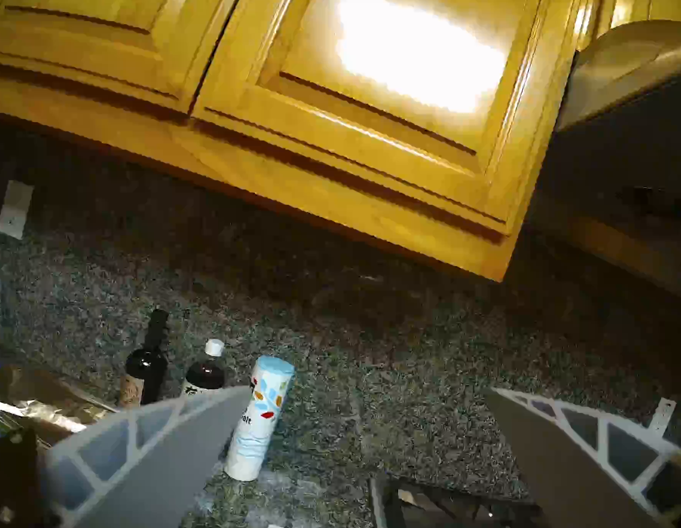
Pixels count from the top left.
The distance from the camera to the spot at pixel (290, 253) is 737 mm.
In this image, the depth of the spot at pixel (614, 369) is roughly 793 mm.
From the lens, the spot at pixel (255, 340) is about 742 mm away.
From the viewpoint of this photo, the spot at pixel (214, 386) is 640 mm away.
